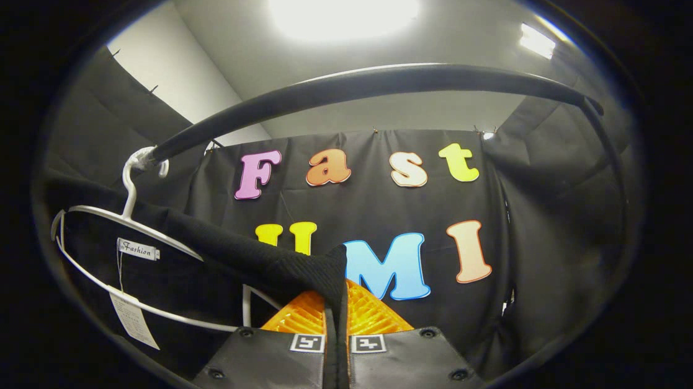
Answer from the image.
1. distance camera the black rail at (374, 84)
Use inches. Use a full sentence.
Relative to the camera, the black rail at (374, 84) sits at a depth of 3.3in.
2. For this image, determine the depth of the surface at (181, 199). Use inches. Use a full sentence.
The z-distance from the camera to the surface at (181, 199) is 36.2in.
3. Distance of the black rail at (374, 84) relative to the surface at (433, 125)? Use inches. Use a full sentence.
Taking depth into account, the surface at (433, 125) and the black rail at (374, 84) are 106.0in apart.
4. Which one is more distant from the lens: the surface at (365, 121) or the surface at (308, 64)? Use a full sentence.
Of the surface at (365, 121) and the surface at (308, 64), the camera is farther from the surface at (365, 121).
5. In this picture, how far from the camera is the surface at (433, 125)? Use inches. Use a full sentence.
By my estimate, the surface at (433, 125) is 91.2in from the camera.
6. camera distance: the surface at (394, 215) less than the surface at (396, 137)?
Yep.
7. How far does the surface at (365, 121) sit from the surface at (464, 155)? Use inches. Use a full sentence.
The distance of the surface at (464, 155) from the surface at (365, 121) is about 69.0in.
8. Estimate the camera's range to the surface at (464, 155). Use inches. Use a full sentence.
Measured from the camera, the surface at (464, 155) is 36.0in away.
